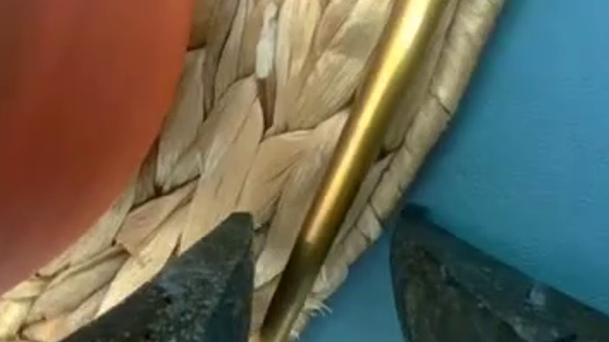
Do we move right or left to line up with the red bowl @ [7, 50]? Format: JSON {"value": "left"}
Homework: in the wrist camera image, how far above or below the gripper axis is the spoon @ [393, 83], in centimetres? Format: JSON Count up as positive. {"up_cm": 3.5}
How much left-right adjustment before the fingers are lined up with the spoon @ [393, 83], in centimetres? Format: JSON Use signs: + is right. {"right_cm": 0.8}
